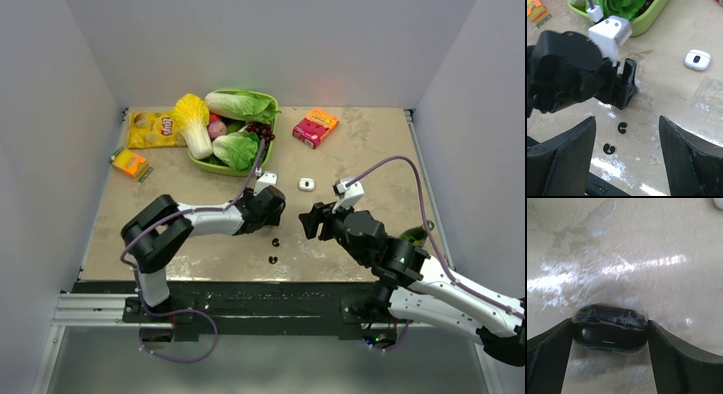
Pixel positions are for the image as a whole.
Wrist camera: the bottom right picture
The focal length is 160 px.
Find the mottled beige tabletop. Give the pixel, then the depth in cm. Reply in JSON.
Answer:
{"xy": [669, 292], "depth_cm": 15.6}

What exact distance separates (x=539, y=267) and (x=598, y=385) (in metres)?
0.13

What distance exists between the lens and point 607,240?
0.15 metres

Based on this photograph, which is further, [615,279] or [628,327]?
[615,279]

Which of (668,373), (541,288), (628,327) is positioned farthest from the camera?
(541,288)

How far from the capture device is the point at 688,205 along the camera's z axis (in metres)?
0.15

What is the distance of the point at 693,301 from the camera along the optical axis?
6.22 inches

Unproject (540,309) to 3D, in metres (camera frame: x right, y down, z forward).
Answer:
(-0.081, 0.013, 0.148)

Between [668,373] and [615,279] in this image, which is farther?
[615,279]

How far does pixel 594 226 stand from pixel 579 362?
0.430ft

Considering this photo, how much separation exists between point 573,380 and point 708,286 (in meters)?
0.16

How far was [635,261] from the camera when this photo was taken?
0.15 metres

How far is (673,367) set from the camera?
0.08 metres

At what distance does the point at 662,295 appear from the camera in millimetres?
156

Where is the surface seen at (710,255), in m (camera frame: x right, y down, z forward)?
(0.083, -0.039, 0.157)

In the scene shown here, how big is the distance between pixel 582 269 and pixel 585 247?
0.82 inches

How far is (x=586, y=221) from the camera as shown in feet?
0.48

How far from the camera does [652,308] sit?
156 mm
